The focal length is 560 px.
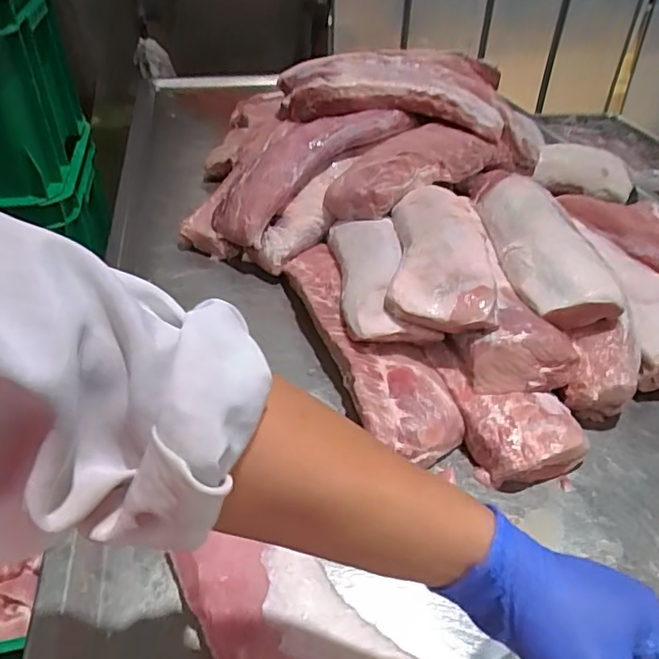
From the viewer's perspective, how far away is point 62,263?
0.247 m

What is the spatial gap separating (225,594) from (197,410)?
0.989 feet

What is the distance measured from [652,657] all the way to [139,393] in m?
0.305

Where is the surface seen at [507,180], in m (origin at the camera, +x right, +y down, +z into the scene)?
(0.300, -0.250, 0.946)

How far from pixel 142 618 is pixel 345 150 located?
79.4cm

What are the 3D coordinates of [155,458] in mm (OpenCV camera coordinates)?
(-77, 57, 249)

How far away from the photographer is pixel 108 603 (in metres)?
0.522

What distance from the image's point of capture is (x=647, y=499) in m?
0.637

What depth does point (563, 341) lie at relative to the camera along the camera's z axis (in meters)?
0.683

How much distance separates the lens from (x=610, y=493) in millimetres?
642

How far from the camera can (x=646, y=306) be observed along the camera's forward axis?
2.573 feet

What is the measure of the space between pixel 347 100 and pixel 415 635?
908mm

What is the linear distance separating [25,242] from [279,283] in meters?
0.737

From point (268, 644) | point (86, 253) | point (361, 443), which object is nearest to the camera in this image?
point (86, 253)

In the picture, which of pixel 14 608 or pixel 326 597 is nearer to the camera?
pixel 326 597

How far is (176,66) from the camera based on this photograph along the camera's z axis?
2562 mm

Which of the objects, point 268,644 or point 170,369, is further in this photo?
point 268,644

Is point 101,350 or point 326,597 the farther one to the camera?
point 326,597

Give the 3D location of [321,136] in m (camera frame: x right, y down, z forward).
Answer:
(-0.013, -0.331, 0.966)

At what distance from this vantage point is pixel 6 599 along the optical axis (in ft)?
3.369

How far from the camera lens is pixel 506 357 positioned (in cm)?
67.3

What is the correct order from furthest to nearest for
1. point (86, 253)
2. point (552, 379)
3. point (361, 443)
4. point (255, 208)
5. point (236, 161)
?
1. point (236, 161)
2. point (255, 208)
3. point (552, 379)
4. point (361, 443)
5. point (86, 253)

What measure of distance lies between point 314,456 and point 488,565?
10.8 cm
